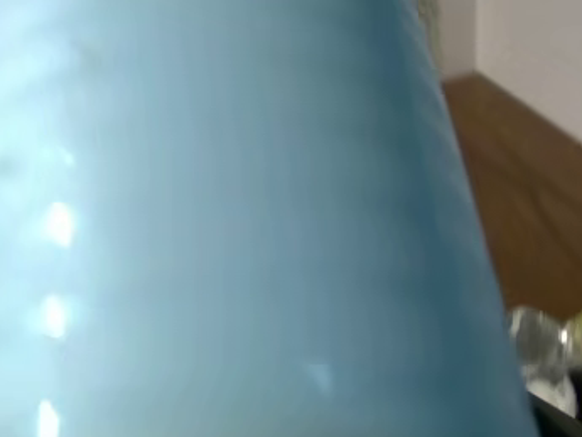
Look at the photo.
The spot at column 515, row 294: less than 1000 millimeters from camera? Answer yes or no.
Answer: yes
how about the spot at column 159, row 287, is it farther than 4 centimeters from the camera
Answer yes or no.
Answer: yes
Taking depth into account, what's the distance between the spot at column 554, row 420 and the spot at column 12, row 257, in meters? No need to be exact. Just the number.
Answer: 0.07
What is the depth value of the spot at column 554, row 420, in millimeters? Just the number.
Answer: 78
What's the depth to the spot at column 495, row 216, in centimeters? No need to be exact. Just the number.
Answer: 67
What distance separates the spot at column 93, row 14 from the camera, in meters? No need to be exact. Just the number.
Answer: 0.06
